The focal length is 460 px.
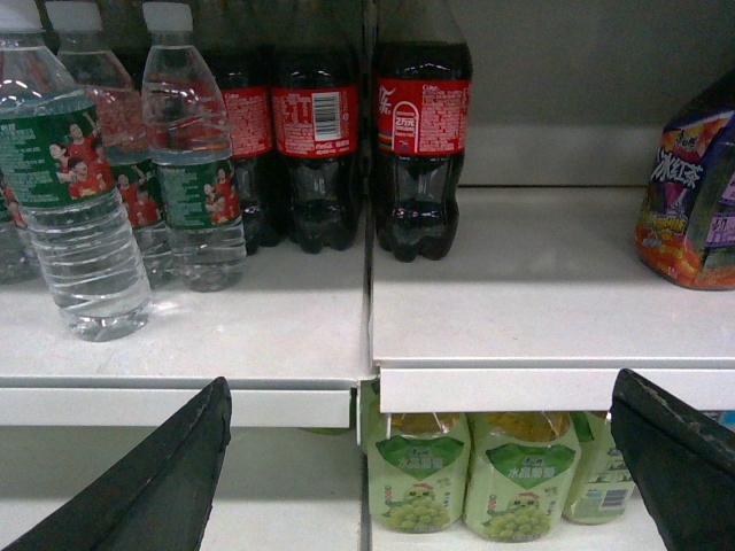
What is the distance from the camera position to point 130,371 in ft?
1.05

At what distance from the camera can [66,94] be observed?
0.28 metres

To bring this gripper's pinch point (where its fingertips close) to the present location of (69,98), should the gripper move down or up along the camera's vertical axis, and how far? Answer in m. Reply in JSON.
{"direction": "up", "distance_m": 0.138}

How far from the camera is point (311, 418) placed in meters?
0.32

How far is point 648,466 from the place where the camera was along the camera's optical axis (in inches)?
3.41

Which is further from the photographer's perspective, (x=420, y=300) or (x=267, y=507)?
(x=267, y=507)

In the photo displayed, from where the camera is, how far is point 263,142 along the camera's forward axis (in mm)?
421

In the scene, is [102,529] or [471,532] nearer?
[102,529]

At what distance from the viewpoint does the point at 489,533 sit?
1.476 ft

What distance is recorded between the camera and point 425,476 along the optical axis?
0.43 metres

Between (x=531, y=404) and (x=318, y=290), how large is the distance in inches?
7.98

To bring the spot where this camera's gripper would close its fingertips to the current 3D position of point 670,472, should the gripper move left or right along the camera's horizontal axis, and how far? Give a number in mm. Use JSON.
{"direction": "right", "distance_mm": 43}

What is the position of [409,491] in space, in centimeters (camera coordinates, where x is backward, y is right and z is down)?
(-43.8, 3.1, 19.6)

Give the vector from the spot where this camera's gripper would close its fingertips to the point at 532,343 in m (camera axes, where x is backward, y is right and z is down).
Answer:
(-0.229, 0.103, 0.018)

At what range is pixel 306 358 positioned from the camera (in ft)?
1.10

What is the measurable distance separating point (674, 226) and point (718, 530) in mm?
379

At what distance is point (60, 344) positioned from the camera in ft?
1.13

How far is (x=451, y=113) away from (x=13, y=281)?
0.42 meters

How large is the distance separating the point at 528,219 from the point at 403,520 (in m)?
0.35

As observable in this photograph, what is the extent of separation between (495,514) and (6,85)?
19.55 inches

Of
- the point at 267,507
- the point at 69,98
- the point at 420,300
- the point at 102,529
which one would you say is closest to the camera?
the point at 102,529

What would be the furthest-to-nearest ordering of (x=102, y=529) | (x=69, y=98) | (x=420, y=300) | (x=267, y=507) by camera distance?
(x=267, y=507), (x=420, y=300), (x=69, y=98), (x=102, y=529)

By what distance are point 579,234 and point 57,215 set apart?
1.551 feet

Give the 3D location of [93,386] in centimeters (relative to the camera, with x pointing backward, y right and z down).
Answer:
(-31.8, -19.8, 6.9)

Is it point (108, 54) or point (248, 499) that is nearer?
point (108, 54)

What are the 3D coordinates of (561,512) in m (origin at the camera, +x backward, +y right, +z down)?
(-0.439, 0.177, 0.217)

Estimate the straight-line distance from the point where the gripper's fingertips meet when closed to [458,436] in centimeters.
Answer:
33.6
